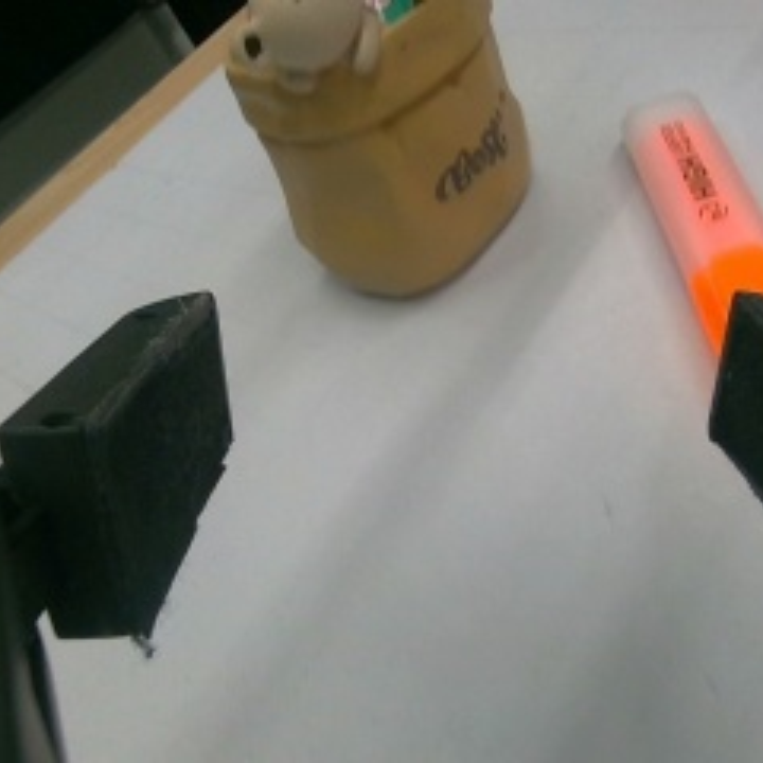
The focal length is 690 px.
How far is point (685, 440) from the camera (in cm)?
16.4
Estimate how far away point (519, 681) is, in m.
0.144
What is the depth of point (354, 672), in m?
0.157
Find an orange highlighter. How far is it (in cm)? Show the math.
Pixel: (720, 233)
Opposite edges: (666, 236), (749, 195)
Apparent size = sqrt((749 - 666)^2 + (236 - 195)^2) = 93 px
True size ≈ 2.4 cm
Depth = focal length * true size / apparent size = 690 * 2.4 / 93 = 17.8 cm
